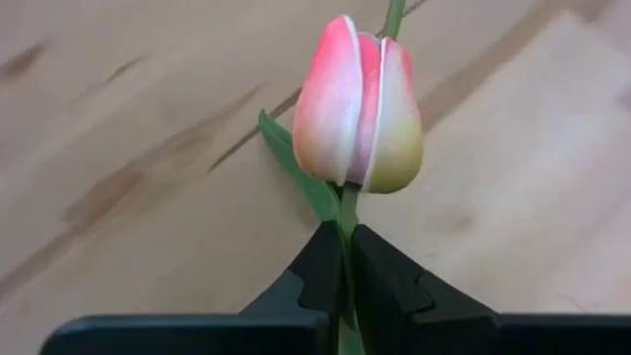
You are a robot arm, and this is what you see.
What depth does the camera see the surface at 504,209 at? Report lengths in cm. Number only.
16.7
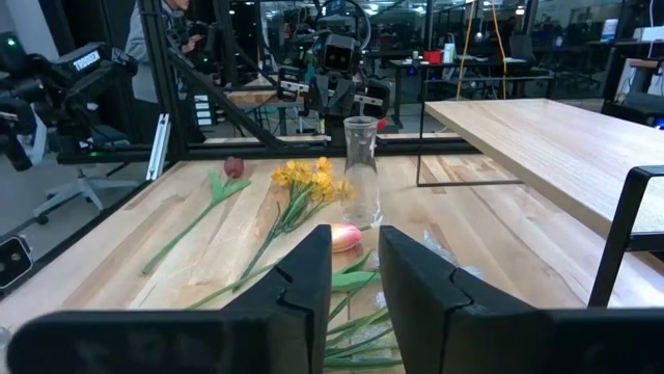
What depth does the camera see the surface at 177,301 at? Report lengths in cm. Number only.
35.3
